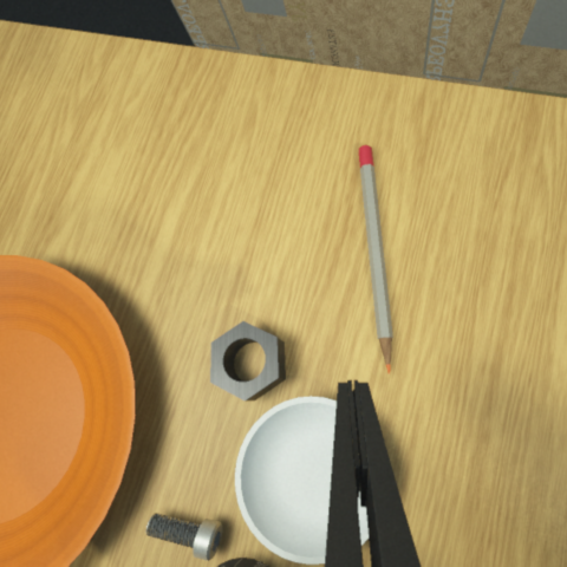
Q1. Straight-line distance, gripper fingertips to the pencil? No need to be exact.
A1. roughly 13 cm

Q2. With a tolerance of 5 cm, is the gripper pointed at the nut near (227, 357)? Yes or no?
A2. no

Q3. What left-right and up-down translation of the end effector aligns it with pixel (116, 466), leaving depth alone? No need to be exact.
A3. 12 cm to the left; 8 cm down

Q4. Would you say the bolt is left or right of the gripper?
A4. left

